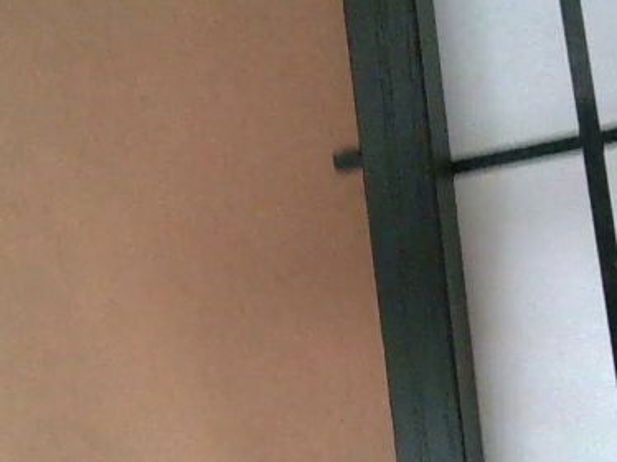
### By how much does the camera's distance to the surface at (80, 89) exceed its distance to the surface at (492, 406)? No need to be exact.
49 millimeters.

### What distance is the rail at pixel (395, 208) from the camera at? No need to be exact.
135 millimeters.

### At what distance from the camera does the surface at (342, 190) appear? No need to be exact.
151 millimeters.

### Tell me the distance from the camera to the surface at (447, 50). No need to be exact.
139 millimeters.

